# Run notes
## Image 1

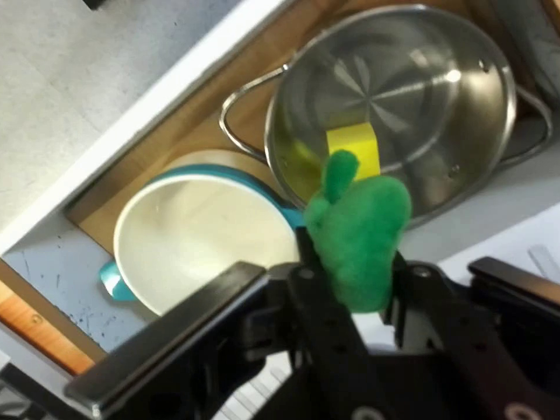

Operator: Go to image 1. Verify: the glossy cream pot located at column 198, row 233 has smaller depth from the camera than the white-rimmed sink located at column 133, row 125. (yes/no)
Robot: No
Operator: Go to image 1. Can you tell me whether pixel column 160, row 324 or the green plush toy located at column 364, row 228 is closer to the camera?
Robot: Pixel column 160, row 324
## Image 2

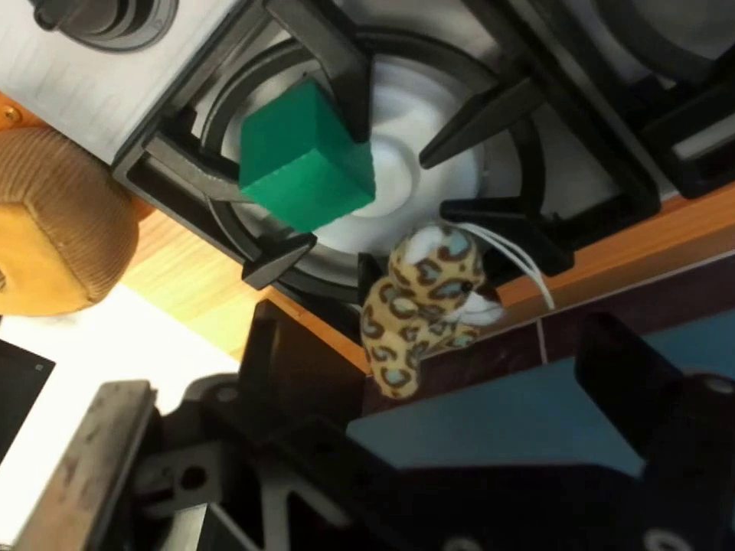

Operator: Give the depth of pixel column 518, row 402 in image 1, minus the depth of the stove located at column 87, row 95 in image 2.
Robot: -0.116 m
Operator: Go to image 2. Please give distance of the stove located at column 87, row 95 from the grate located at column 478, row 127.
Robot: 0.132 m
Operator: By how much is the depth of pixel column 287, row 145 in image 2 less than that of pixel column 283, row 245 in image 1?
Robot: 0.160 m
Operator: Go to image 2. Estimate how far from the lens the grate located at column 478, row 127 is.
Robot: 0.159 m
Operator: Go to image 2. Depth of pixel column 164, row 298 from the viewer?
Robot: 0.291 m
